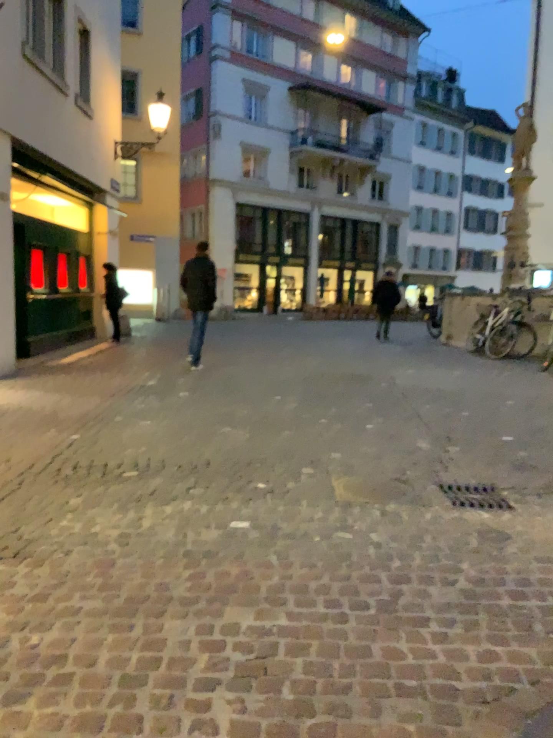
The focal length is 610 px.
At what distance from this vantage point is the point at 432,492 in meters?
3.83

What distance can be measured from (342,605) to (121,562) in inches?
41.3

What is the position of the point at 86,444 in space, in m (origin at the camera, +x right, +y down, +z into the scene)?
(-1.48, 0.65, 4.82)

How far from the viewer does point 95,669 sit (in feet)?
6.75

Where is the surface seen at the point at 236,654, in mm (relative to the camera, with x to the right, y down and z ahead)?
(-136, 1017, 2127)

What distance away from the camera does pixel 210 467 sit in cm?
429

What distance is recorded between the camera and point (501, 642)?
2.20 m

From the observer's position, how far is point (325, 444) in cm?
490

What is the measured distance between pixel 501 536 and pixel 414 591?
82cm

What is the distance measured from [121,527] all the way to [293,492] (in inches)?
42.8

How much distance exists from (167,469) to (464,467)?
2.09 metres

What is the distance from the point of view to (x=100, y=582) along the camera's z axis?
8.63ft

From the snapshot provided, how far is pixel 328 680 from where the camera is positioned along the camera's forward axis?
6.54 ft

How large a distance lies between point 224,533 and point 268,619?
864 millimetres

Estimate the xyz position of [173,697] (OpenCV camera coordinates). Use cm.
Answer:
(-32, 105, 191)

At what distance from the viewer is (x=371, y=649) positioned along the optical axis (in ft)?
7.09

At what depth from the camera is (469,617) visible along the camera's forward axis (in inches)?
93.3
